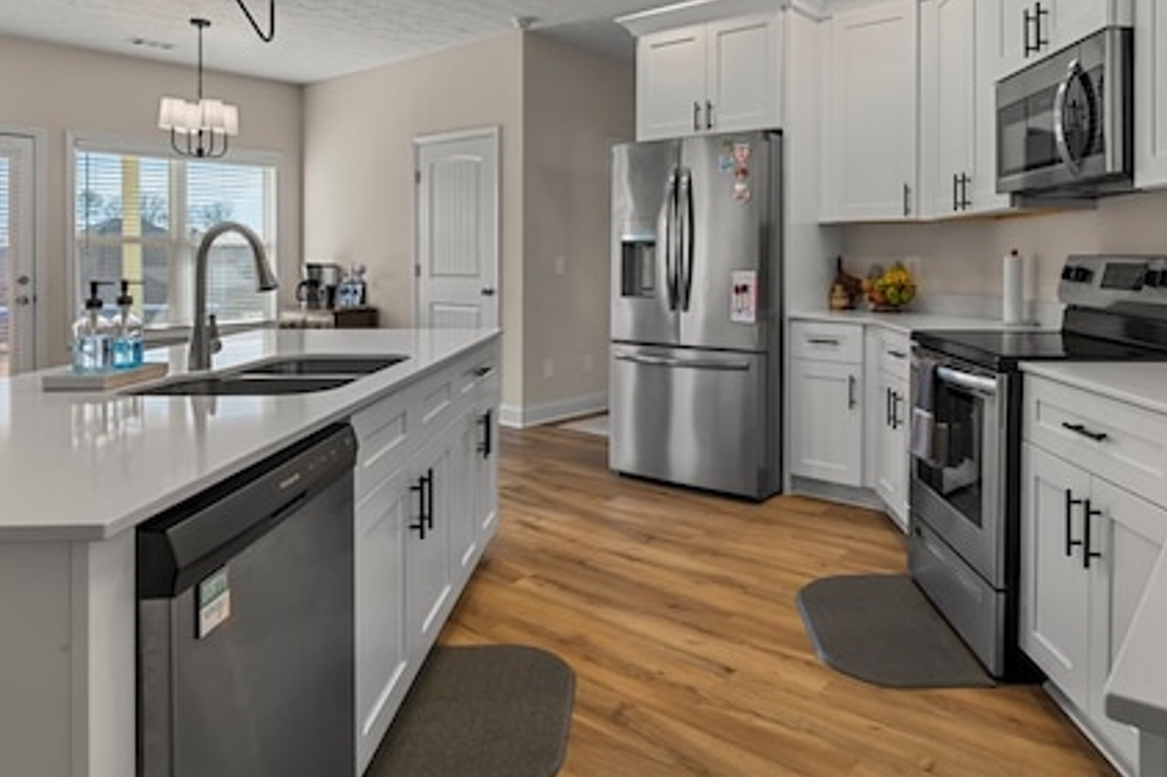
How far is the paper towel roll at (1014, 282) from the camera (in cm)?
347.5
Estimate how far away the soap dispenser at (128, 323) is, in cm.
200.4
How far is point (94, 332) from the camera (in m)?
1.930
